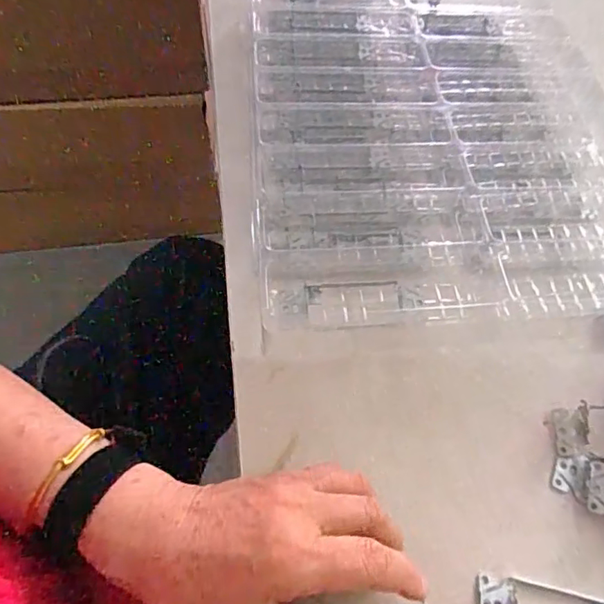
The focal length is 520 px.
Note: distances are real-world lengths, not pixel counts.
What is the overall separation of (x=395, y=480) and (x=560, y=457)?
11.7cm

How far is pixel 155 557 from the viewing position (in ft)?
0.900

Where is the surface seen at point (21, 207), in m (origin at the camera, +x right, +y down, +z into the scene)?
(-0.180, -0.061, 0.346)

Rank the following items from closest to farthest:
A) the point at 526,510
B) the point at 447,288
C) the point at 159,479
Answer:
the point at 159,479 → the point at 526,510 → the point at 447,288

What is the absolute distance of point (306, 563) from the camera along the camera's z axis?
0.265 meters

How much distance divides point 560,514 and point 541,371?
101mm

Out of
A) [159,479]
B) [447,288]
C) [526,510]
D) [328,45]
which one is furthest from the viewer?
[328,45]

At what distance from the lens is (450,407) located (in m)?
0.381

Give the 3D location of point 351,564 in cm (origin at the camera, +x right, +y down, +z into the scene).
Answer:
(2.6, 13.1, 27.0)

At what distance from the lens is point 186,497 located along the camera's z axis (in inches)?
11.93

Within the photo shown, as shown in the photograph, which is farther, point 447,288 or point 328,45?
point 328,45

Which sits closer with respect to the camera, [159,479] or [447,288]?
[159,479]

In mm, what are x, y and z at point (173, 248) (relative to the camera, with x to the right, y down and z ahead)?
(-94, -40, 390)

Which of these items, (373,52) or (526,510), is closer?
(526,510)

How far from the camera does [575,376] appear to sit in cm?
39.0

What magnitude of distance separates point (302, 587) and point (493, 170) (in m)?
0.360

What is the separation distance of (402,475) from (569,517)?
0.111 m

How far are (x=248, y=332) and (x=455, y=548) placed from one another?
0.200 metres

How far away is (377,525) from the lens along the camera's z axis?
0.947 feet

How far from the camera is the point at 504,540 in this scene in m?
0.334

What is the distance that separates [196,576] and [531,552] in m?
0.207

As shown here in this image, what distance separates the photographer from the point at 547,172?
0.447 metres

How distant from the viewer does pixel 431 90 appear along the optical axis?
487 mm
